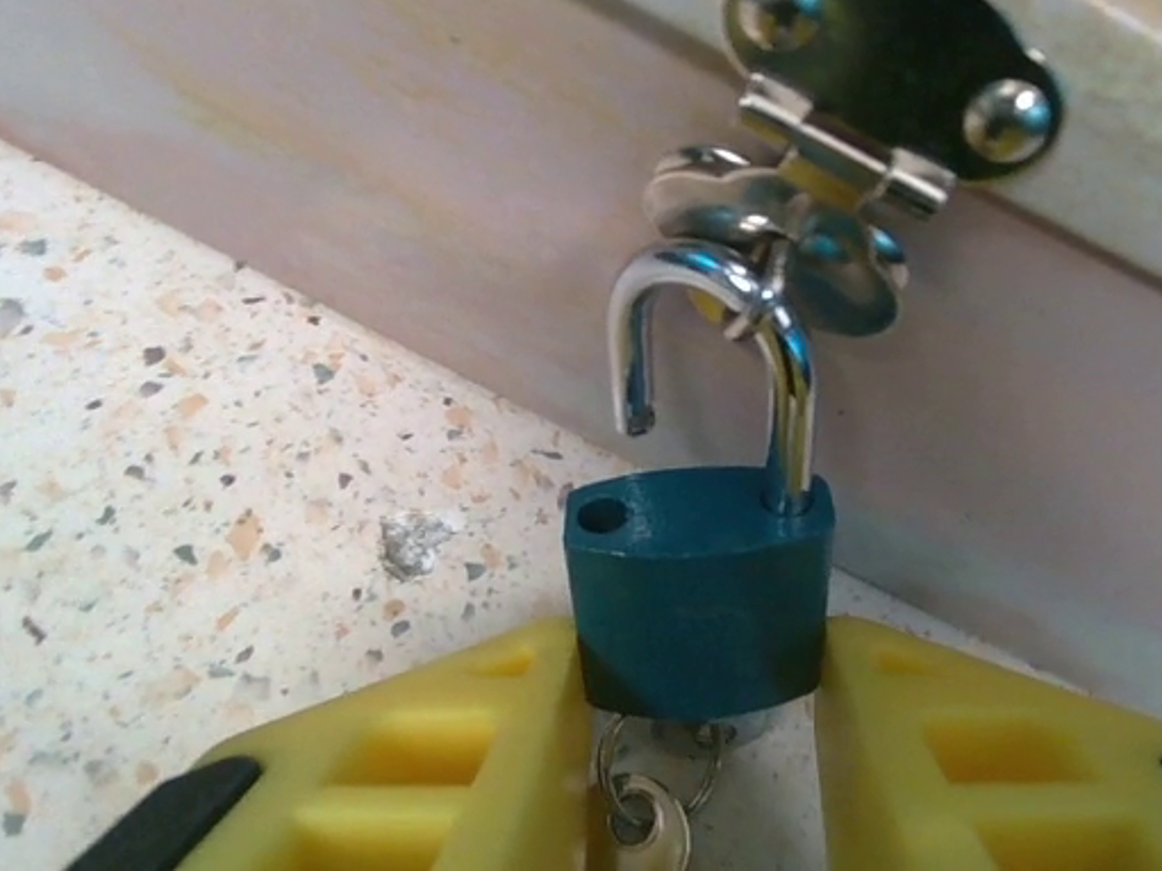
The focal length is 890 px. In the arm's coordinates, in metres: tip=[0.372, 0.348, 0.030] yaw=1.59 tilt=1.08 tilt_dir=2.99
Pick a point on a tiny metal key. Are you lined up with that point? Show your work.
Tiny metal key: pixel (649, 828)
Where the gripper would land if lowered vertically: (703, 664)
Error right in the image ≈ -0.002 m
Error up in the image ≈ -0.014 m
Image right, in the arm's axes = (cos(yaw), sin(yaw)) = (cos(1.59), sin(1.59)) = (-0.019, 1.000)
Image up, in the arm's axes = (-sin(yaw), cos(yaw)) = (-1.000, -0.019)
Move = error right × image right + error up × image up = -0.002 × (-0.019, 1.000) + (-0.014) × (-1.000, -0.019) = (0.014, -0.002) m
Target = tip + move = (0.372, 0.348) + (0.014, -0.002) = (0.386, 0.346) m
Distance to move = √(0.014² + (-0.002)²) = 0.014 m
Lined up (within 0.02 m)? 0.014 < 0.02, so yes
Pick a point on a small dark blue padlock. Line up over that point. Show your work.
Small dark blue padlock: pixel (692, 587)
Where the gripper would land if lowered vertically: (703, 664)
Error right in the image ≈ -0.006 m
Error up in the image ≈ 0.002 m
Image right, in the arm's axes = (cos(yaw), sin(yaw)) = (cos(1.59), sin(1.59)) = (-0.019, 1.000)
Image up, in the arm's axes = (-sin(yaw), cos(yaw)) = (-1.000, -0.019)
Move = error right × image right + error up × image up = -0.006 × (-0.019, 1.000) + 0.002 × (-1.000, -0.019) = (-0.002, -0.006) m
Target = tip + move = (0.372, 0.348) + (-0.002, -0.006) = (0.370, 0.342) m
Distance to move = √((-0.002)² + (-0.006)²) = 0.006 m
Lined up already (within 0.02 m)? 0.006 < 0.02, so yes
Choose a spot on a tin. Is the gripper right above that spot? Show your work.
Tin: pixel (369, 53)
Where the gripper would land if lowered vertically: (703, 664)
Error right in the image ≈ -0.042 m
Error up in the image ≈ 0.041 m
Image right, in the arm's axes = (cos(yaw), sin(yaw)) = (cos(1.59), sin(1.59)) = (-0.019, 1.000)
Image up, in the arm's axes = (-sin(yaw), cos(yaw)) = (-1.000, -0.019)
Move = error right × image right + error up × image up = -0.042 × (-0.019, 1.000) + 0.041 × (-1.000, -0.019) = (-0.040, -0.043) m
Target = tip + move = (0.372, 0.348) + (-0.040, -0.043) = (0.332, 0.305) m
Distance to move = √((-0.040)² + (-0.043)²) = 0.059 m
Lined up (within 0.02 m)? 0.059 ≥ 0.02, so no
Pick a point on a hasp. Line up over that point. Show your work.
Hasp: pixel (881, 62)
Where the gripper would land if lowered vertically: (703, 664)
Error right in the image ≈ -0.007 m (as if seen from straight overhead; perspective puts the point's pixel right of the landing spot)
Error up in the image ≈ 0.024 m
Image right, in the arm's axes = (cos(yaw), sin(yaw)) = (cos(1.59), sin(1.59)) = (-0.019, 1.000)
Image up, in the arm's axes = (-sin(yaw), cos(yaw)) = (-1.000, -0.019)
Move = error right × image right + error up × image up = -0.007 × (-0.019, 1.000) + 0.024 × (-1.000, -0.019) = (-0.024, -0.007) m
Target = tip + move = (0.372, 0.348) + (-0.024, -0.007) = (0.348, 0.341) m
Distance to move = √((-0.024)² + (-0.007)²) = 0.025 m
Lined up already (within 0.02 m)? 0.025 ≥ 0.02, so no
